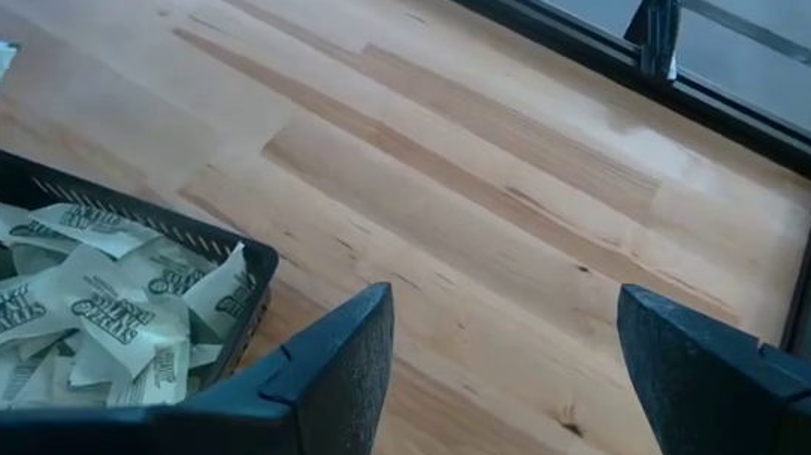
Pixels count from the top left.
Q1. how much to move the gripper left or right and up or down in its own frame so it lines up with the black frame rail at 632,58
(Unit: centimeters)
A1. right 10.6 centimeters / up 4.1 centimeters

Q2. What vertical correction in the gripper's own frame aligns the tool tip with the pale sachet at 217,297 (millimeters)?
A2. down 51 millimeters

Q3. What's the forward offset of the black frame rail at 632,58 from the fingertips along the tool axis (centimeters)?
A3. 26.9 centimeters

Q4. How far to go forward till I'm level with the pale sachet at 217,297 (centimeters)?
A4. 8.9 centimeters

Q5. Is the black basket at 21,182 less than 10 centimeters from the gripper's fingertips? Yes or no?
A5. no

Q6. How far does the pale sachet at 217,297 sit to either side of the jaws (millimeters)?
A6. left 121 millimeters

